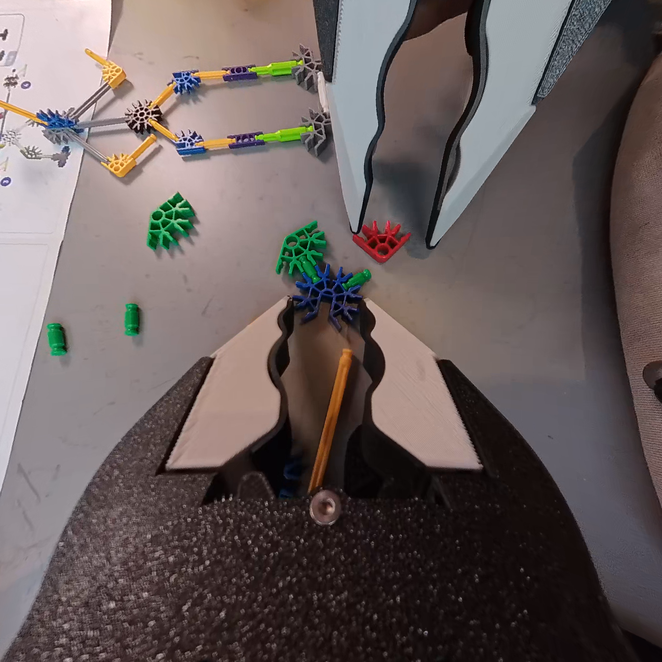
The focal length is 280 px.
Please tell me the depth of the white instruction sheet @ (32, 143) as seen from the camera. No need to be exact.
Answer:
18 centimeters
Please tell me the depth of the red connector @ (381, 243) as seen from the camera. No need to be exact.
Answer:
16 centimeters
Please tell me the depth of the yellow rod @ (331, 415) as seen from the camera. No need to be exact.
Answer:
14 centimeters
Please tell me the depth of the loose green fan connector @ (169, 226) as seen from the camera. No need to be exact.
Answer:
16 centimeters
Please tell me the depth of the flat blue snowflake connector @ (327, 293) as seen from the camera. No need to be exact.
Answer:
15 centimeters
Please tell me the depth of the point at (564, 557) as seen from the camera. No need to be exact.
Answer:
5 centimeters
